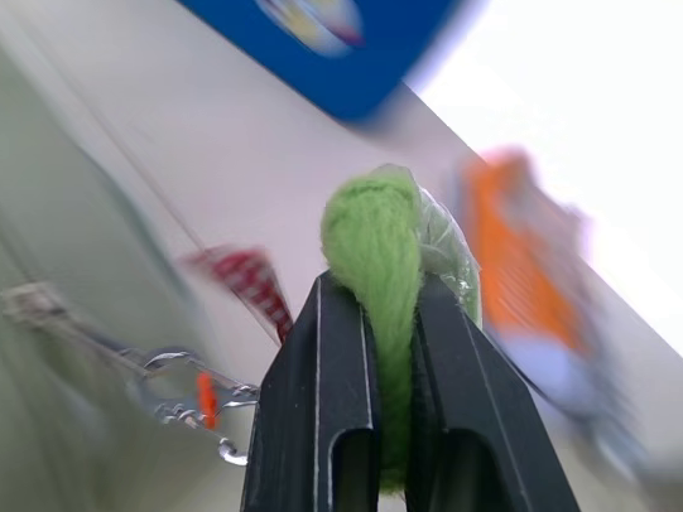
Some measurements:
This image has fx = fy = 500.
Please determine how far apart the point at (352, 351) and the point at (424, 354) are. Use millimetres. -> 9 millimetres or so.
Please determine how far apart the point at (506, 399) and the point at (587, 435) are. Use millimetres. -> 361 millimetres or so.
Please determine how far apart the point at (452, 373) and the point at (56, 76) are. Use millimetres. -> 341 millimetres or so.
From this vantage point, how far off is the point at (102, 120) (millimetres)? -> About 304 millimetres.
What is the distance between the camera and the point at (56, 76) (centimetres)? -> Looks like 30.8 centimetres.
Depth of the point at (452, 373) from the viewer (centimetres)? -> 6.2 centimetres or so.
